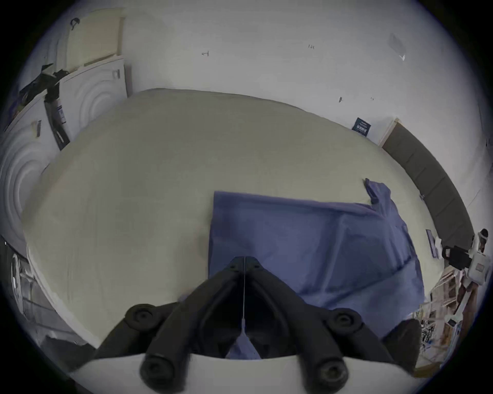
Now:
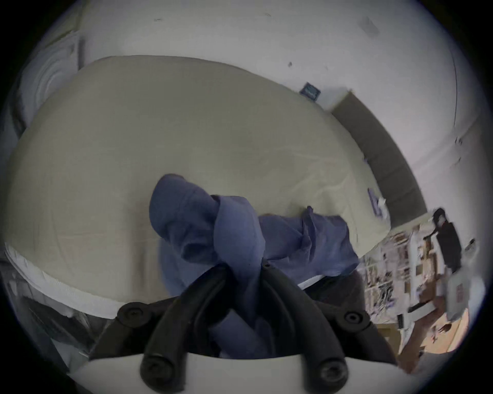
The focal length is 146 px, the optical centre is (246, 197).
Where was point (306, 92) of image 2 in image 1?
[358, 128]
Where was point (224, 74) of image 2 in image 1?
[285, 114]
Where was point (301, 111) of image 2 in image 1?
[363, 153]
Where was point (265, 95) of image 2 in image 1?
[329, 137]
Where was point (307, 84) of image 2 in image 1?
[358, 119]
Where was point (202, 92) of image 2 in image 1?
[275, 137]
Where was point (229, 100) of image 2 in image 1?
[304, 146]
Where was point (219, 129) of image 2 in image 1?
[308, 184]
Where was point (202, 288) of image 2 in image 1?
on the gripper
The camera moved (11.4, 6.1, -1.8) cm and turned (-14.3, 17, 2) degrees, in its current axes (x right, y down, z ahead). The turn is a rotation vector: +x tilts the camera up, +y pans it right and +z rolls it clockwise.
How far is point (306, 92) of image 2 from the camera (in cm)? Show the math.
Match in image 1: (358, 128)
Lens distortion: too large to triangulate
Depth by eye ~ 97.0 cm
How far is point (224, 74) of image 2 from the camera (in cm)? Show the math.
Match in image 1: (285, 114)
Lens distortion: too large to triangulate
Depth by eye ~ 57.2 cm
